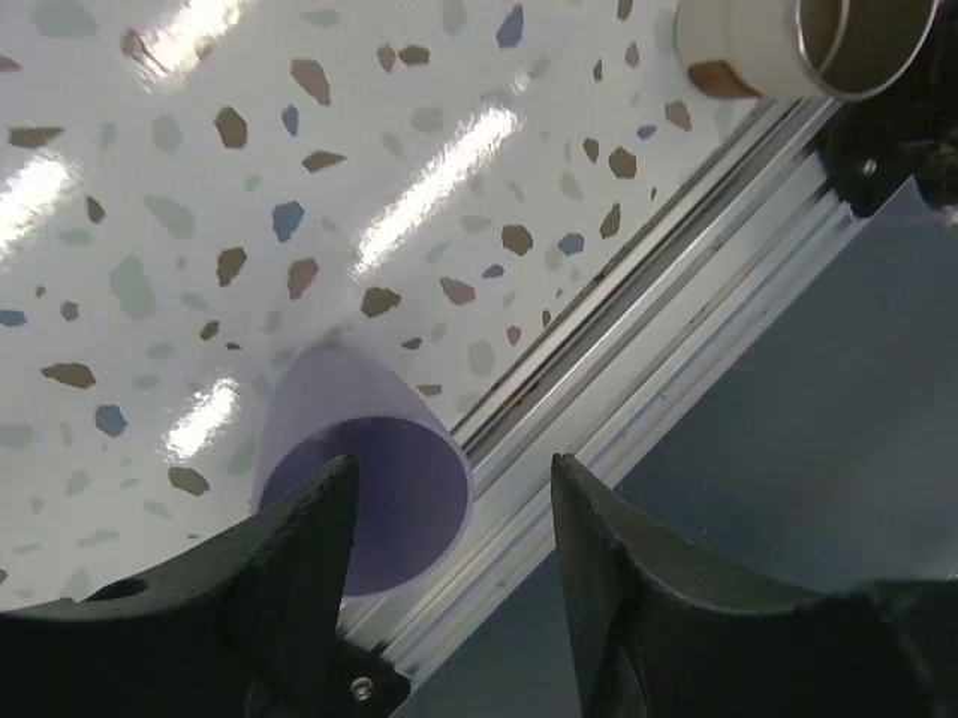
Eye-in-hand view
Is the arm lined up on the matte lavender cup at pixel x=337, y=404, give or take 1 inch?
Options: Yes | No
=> No
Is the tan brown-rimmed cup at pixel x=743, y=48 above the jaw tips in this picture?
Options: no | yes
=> yes
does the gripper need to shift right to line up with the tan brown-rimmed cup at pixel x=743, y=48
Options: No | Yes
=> Yes
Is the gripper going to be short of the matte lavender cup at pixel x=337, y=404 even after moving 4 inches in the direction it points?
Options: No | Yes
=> No
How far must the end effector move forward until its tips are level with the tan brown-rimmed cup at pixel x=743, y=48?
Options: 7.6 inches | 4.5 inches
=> 7.6 inches
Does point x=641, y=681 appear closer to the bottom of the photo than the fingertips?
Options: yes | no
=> yes
